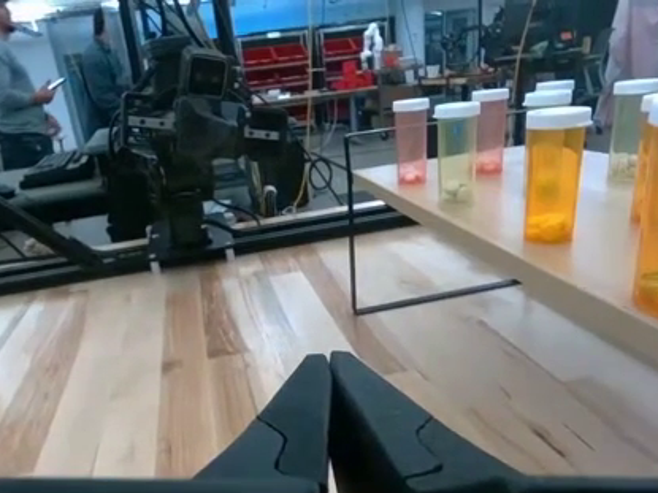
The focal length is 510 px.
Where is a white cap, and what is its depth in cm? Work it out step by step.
Position in the image: (560, 118)
Endpoints: (527, 118), (590, 118)
Span in pixels = 590 − 527 = 63 px
Actual span ≈ 2.8 cm
Depth = focal length × actual span / span in pixels = 510 × 2.8 / 63 = 22.7 cm
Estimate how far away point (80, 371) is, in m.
0.454
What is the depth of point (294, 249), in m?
0.686
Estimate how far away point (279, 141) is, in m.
0.591
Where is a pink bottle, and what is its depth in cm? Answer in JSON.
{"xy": [492, 97], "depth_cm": 39.0}
